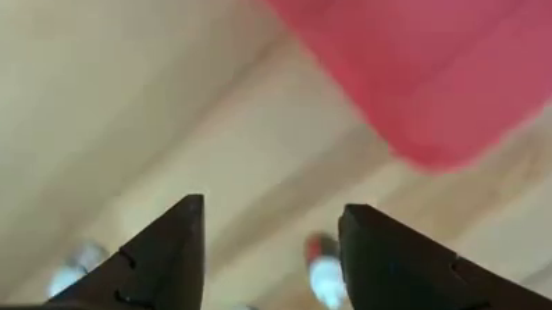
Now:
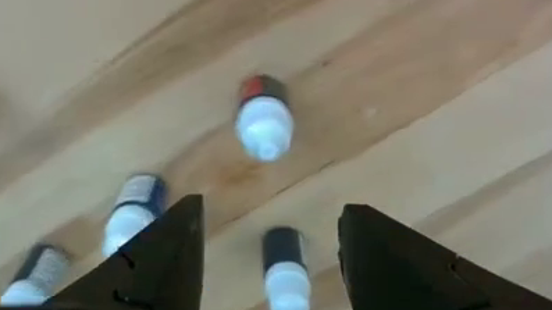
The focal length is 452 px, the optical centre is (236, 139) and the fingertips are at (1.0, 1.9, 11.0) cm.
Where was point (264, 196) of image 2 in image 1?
out of view
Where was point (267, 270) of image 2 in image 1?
out of view
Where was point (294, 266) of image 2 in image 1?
out of view
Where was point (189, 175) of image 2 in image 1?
[276, 308]
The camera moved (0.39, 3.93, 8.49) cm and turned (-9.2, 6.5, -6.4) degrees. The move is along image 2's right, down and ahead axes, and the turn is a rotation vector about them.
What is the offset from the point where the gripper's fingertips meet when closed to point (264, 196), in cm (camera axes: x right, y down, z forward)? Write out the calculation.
In image 1: out of view, so can't triangulate
Depth by eye: about 19.4 cm
Right of the camera = (x - centre x) * depth / focal length = (264 - 236) * 19.4 / 452 = 1.2 cm
Down from the camera = (y - centre y) * depth / focal length = (196 - 139) * 19.4 / 452 = 2.4 cm
From the fingertips = (right, down, depth) - fingertips = (1.2, 2.4, 19.4) - (1.0, 1.9, 11.0) = (0.2, 0.5, 8.4) cm
Is that point where the fingertips would close? no
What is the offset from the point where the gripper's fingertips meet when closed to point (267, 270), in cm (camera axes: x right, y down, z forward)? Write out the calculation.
In image 1: out of view, so can't triangulate
Depth by eye: about 18.3 cm
Right of the camera = (x - centre x) * depth / focal length = (267 - 236) * 18.3 / 452 = 1.3 cm
Down from the camera = (y - centre y) * depth / focal length = (270 - 139) * 18.3 / 452 = 5.3 cm
From the fingertips = (right, down, depth) - fingertips = (1.3, 5.3, 18.3) - (1.0, 1.9, 11.0) = (0.3, 3.4, 7.3) cm
Is that point where the fingertips would close? no
